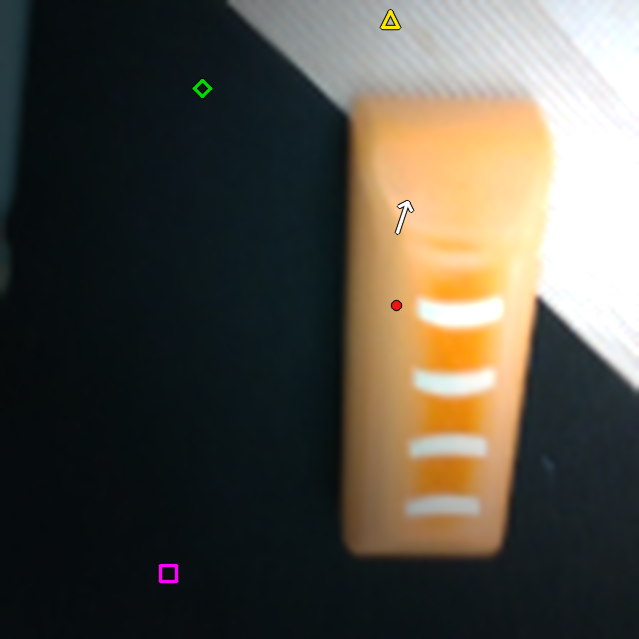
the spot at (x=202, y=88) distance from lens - 16.7 cm
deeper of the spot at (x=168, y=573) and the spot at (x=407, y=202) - the spot at (x=168, y=573)
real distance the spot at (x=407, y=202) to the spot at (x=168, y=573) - 11.2 cm
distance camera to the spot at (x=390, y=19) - 16.6 cm
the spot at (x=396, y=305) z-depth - 16.6 cm
